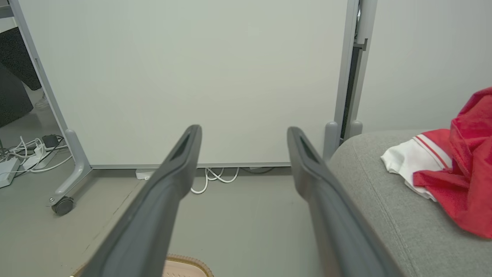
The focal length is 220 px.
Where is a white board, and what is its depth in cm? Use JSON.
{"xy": [179, 45], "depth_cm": 65.5}
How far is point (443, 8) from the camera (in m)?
0.56
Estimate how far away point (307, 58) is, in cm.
65.0
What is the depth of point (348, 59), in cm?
64.5
